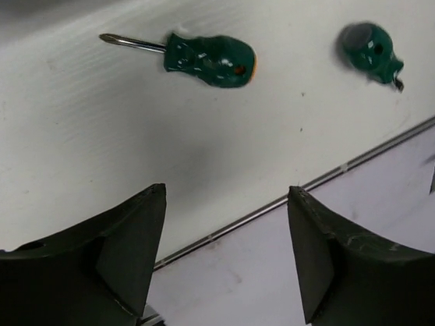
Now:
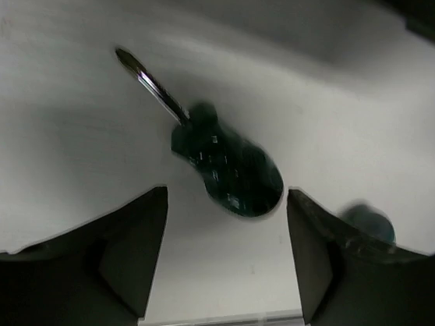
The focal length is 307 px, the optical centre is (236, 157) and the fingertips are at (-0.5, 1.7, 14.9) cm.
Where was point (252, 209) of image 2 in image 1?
[235, 74]
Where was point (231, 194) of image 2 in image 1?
[217, 74]
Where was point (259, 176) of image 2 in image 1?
[225, 52]
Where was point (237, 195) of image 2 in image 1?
[220, 72]
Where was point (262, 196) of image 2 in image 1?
[236, 62]
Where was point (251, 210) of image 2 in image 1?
[234, 75]
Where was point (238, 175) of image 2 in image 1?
[211, 60]
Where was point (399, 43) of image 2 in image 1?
out of view
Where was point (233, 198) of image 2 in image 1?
[217, 75]
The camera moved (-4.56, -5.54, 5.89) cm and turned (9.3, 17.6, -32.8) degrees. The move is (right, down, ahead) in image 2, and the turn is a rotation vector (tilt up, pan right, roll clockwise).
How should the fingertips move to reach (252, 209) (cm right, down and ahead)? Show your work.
In image 1: (235, 74)
Lens distortion: small
Without the rotation = (235, 74) rotated by (-9.3, -17.6, 32.8) degrees = (176, 108)
Shift in y = 108 - 209 = -101 px
Pixels from centre = 108 - 157 = -49 px
Depth = (focal length * move down - pixels from centre * move ahead) / shift = (307 * (-5.54) - (-49) * 5.89) / (-101) = (-1700.78 - (-288.61)) / (-101) = -1412.17 / (-101) = 14.0 cm
Right of the camera = (x - centre x) * depth / focal length = (252 - 236) * 14.0 / 307 = 0.7 cm
Down from the camera = (y - centre y) * depth / focal length = (209 - 157) * 14.0 / 307 = 2.4 cm
From the fingertips = (right, down, depth) - fingertips = (0.7, 2.4, 14.0) - (-0.5, 1.7, 14.9) = (1.2, 0.7, -0.9) cm
If I closed now, would that point be between the fingertips? yes
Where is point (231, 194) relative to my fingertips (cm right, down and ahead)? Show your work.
In image 1: (217, 74)
Lens distortion: small
Without the rotation = (217, 74) rotated by (-9.3, -17.6, 32.8) degrees = (161, 97)
Shift in y = 97 - 194 = -97 px
Pixels from centre = 97 - 157 = -60 px
Depth = (focal length * move down - pixels from centre * move ahead) / shift = (307 * (-5.54) - (-60) * 5.89) / (-97) = (-1700.78 - (-353.4)) / (-97) = -1347.38 / (-97) = 13.9 cm
Right of the camera = (x - centre x) * depth / focal length = (231 - 236) * 13.9 / 307 = -0.2 cm
Down from the camera = (y - centre y) * depth / focal length = (194 - 157) * 13.9 / 307 = 1.7 cm
From the fingertips = (right, down, depth) - fingertips = (-0.2, 1.7, 13.9) - (-0.5, 1.7, 14.9) = (0.3, 0.0, -1.0) cm
If I closed now, would that point be between the fingertips? yes
